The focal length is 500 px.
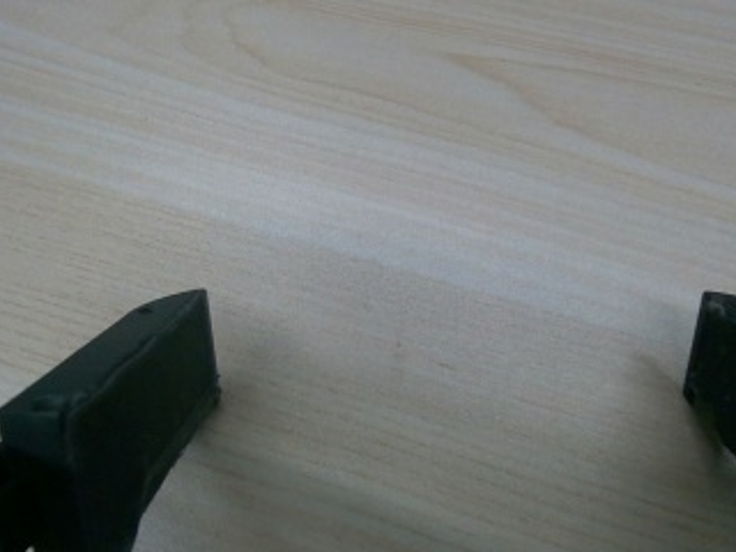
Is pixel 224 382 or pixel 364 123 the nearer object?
pixel 224 382

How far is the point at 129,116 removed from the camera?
0.139m

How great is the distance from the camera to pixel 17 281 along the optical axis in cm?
11.7

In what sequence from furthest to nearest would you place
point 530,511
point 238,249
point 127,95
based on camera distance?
point 127,95, point 238,249, point 530,511

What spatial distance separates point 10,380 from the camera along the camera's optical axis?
4.18 inches

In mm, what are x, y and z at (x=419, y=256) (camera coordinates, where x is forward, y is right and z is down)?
(114, 12, -4)

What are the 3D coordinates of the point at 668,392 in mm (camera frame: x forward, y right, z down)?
(96, 61, 24)

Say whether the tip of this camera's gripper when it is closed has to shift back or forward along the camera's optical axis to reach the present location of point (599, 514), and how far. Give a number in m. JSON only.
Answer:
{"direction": "back", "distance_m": 0.024}

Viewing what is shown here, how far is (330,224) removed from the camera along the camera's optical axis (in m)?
0.119

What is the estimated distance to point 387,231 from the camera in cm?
11.8

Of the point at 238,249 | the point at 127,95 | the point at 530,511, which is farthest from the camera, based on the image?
the point at 127,95

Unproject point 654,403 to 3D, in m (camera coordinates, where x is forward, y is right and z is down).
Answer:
(0.096, 0.057, 0.026)

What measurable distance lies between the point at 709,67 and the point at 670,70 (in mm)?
12

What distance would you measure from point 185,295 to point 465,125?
8.6 cm

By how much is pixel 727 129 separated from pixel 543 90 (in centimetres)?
5.0

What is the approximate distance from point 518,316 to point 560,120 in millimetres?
59

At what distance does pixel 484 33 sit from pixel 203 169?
9.1cm

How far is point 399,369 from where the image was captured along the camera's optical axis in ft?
0.335

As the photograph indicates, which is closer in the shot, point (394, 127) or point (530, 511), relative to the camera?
point (530, 511)

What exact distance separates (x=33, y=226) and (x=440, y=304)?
0.322 ft

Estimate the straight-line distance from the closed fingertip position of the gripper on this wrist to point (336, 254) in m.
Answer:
0.028

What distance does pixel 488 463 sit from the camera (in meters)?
0.093

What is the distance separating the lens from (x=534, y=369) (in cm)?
10.0

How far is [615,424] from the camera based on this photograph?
0.309 ft

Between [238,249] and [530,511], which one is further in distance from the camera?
[238,249]

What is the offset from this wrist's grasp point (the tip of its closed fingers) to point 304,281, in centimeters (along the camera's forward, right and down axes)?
(0.1, -3.1, -0.7)

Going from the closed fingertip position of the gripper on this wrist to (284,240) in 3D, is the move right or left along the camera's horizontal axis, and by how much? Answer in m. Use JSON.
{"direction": "left", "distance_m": 0.037}
